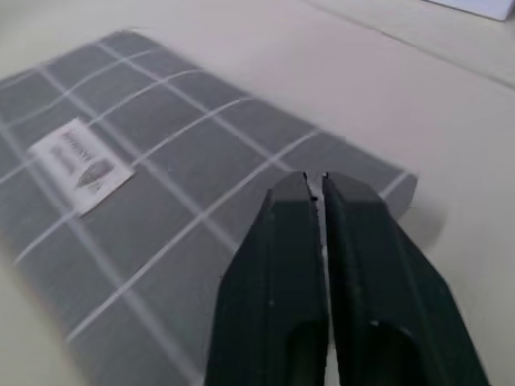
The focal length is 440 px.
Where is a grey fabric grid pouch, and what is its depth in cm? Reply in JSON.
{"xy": [125, 275], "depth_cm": 14.4}
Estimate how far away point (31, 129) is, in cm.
20.1
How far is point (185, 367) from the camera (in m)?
0.122
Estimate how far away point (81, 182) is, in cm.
17.4
